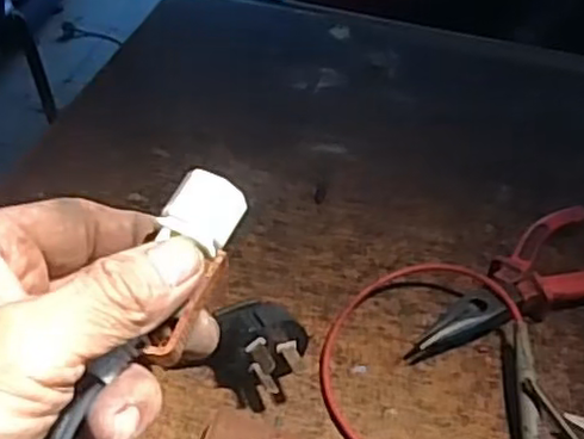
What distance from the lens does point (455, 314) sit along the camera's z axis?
37.1 cm

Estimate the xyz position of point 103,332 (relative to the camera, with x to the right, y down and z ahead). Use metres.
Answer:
(-0.051, 0.030, 0.205)

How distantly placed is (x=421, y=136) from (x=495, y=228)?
0.319 feet

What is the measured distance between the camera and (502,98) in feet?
1.773

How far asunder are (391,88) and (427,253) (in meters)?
0.162

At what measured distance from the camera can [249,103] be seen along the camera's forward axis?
0.507 metres

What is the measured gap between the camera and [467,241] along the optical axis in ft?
1.412

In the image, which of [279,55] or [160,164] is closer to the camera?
[160,164]

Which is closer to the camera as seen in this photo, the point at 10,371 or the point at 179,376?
the point at 10,371

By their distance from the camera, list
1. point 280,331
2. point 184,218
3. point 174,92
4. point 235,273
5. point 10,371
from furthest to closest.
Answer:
point 174,92 → point 235,273 → point 280,331 → point 184,218 → point 10,371

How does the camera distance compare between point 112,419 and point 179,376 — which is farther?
point 179,376

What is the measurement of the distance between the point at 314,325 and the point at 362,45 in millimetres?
269

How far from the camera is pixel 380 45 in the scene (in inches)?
22.74

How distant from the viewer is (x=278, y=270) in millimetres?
404

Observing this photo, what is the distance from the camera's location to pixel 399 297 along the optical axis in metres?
0.397

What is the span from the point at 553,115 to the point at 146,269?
0.382 meters

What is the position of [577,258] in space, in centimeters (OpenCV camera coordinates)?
(15.4, 2.1, 42.4)

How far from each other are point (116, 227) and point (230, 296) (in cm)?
13.8

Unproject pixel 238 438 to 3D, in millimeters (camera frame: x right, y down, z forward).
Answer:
(-22, 91, 315)

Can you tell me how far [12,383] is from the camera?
182mm

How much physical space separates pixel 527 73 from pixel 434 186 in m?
0.147

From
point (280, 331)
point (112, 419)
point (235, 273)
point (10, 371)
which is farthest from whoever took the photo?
point (235, 273)

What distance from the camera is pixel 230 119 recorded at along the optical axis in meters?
0.486
